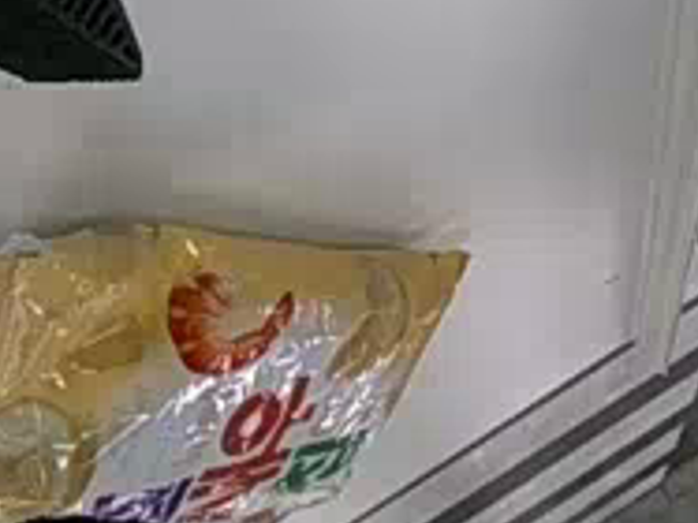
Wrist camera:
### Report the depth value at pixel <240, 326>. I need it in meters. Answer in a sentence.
The depth of pixel <240, 326> is 0.291 meters.

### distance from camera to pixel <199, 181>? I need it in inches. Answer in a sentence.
Pixel <199, 181> sits 12.1 inches from the camera.

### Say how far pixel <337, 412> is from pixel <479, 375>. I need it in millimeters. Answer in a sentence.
A string stretched from pixel <337, 412> to pixel <479, 375> would measure 235 millimeters.

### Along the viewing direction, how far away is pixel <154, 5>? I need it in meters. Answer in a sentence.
In this image, the depth of pixel <154, 5> is roughly 0.247 meters.

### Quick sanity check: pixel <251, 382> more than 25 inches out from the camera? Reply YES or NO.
NO

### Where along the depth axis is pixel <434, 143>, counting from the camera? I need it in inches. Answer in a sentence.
The estimated depth of pixel <434, 143> from the camera is 14.0 inches.

